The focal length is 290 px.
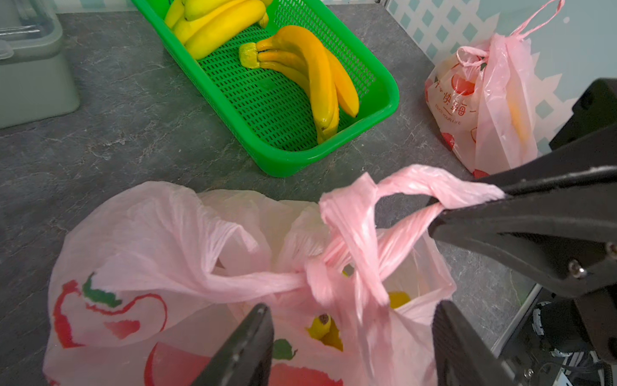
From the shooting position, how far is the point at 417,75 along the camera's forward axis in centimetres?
63.5

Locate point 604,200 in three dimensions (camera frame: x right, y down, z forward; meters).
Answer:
(0.101, 0.003, 0.084)

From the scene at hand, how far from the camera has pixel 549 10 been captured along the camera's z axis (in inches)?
18.97

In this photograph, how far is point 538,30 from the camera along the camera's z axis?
50.7 centimetres

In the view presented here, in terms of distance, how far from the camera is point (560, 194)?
0.090m

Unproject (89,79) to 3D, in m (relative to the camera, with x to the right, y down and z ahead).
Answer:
(-0.287, -0.144, 0.424)

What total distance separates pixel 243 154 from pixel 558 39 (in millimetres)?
632

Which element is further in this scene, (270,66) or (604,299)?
(270,66)

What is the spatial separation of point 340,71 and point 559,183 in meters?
0.408

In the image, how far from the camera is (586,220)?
84mm

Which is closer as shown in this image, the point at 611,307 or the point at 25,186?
the point at 611,307

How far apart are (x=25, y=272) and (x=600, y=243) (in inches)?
16.91

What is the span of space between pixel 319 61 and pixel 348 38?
0.341 feet

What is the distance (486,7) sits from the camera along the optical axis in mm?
576

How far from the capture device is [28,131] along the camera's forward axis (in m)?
0.373

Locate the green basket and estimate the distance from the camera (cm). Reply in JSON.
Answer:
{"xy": [284, 165], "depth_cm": 32.9}

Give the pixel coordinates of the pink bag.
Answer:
(185, 245)

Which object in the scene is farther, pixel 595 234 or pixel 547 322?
pixel 547 322

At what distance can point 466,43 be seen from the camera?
2.101 ft
